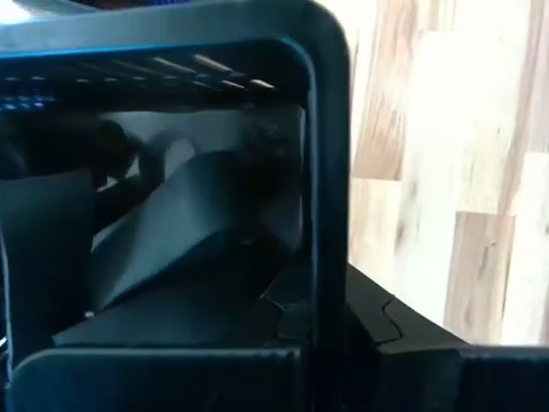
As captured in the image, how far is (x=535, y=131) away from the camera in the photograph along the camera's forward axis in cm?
27.0

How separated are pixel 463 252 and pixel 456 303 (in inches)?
1.61

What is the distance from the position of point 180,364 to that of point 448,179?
0.290 meters

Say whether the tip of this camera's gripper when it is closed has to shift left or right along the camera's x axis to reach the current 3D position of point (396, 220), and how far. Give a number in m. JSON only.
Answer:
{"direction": "right", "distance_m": 0.085}

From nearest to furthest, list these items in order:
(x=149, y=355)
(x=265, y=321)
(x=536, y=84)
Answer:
(x=149, y=355)
(x=265, y=321)
(x=536, y=84)

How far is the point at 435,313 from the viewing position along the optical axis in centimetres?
29.0

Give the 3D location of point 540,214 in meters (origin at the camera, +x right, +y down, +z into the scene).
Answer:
(0.199, 0.006, 0.271)

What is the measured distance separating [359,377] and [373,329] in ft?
0.036

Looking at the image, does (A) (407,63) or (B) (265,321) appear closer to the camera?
(B) (265,321)

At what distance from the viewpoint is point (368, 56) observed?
0.963 ft

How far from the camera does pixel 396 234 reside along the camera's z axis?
294mm

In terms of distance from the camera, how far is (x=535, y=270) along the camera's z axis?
0.273m

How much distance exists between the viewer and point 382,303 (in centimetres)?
7.2

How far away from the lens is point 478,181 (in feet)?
0.918

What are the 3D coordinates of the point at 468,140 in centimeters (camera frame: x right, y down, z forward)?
(14.9, -5.0, 28.0)

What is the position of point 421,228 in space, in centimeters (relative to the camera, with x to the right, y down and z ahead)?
(11.6, 1.8, 29.0)

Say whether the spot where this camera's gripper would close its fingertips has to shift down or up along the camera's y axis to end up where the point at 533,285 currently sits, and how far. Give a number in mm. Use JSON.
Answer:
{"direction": "down", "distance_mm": 40}

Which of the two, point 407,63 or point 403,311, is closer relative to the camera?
point 403,311

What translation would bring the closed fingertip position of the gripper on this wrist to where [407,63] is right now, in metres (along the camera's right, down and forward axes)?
(0.092, -0.131, 0.178)

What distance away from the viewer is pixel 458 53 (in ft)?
0.918

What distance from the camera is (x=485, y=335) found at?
28.2 cm

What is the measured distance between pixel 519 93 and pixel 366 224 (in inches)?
5.90

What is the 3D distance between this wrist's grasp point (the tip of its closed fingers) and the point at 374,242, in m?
0.201

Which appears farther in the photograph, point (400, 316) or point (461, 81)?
point (461, 81)

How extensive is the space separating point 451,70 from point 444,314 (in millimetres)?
190

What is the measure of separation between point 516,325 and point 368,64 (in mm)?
232

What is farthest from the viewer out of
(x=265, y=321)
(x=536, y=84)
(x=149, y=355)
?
(x=536, y=84)
